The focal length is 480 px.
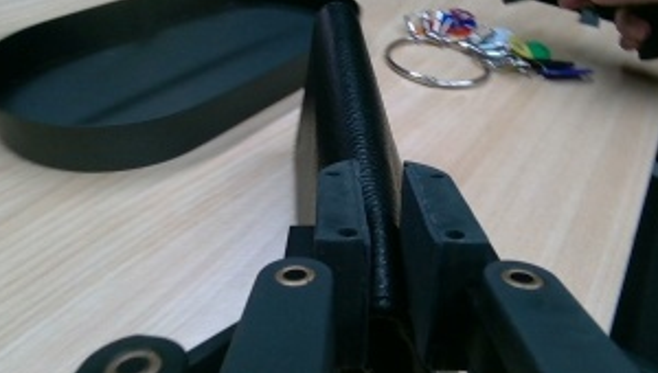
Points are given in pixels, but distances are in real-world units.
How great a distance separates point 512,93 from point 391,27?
14.3 cm

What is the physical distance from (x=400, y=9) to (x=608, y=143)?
0.836ft

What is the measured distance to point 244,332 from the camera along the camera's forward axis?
6.0 cm

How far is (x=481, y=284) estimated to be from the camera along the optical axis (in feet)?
0.24

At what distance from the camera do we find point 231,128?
0.998 ft

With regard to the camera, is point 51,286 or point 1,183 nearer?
point 51,286

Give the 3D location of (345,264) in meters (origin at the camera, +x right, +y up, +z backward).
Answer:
(0.003, -0.013, -0.079)

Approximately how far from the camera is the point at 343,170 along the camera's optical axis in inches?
4.29

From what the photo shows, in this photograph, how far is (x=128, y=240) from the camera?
229 mm

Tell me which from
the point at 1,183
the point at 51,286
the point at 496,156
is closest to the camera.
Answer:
the point at 51,286

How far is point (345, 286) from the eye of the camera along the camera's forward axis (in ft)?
0.26

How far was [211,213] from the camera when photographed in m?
0.25

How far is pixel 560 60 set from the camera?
40.2cm

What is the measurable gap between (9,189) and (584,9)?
1.869 ft

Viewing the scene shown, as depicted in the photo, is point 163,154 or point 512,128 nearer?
point 163,154

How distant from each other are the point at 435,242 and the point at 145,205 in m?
0.20

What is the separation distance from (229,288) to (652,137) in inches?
12.55

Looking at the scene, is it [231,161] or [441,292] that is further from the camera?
[231,161]

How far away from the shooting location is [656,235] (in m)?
0.32

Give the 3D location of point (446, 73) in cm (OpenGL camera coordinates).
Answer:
(9.7, 9.3, -38.9)

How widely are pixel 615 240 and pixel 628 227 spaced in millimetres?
17

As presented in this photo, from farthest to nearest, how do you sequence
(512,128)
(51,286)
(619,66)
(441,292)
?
(619,66) > (512,128) > (51,286) > (441,292)

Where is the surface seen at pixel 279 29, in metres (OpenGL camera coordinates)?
(-0.044, 0.140, -0.423)
